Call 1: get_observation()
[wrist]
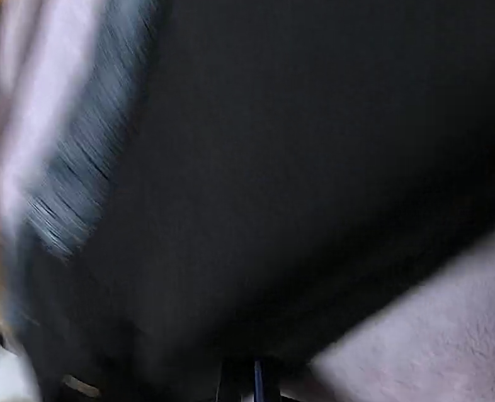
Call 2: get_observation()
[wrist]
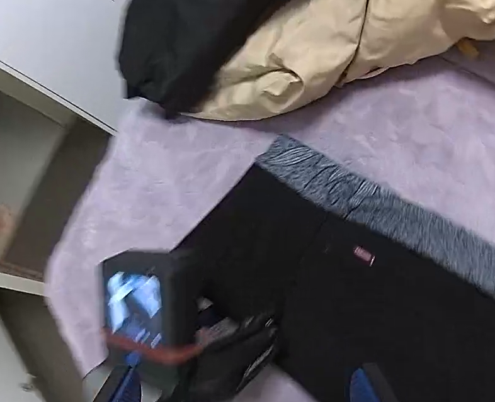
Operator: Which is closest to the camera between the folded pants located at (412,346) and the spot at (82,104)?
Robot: the folded pants located at (412,346)
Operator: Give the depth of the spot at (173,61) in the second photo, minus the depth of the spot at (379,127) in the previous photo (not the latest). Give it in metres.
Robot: 0.310 metres
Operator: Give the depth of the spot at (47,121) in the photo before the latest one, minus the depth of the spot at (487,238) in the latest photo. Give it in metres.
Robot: -0.040 metres
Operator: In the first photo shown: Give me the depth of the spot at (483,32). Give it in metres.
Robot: 0.070 metres
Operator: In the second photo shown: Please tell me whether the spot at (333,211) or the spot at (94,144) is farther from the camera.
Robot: the spot at (94,144)
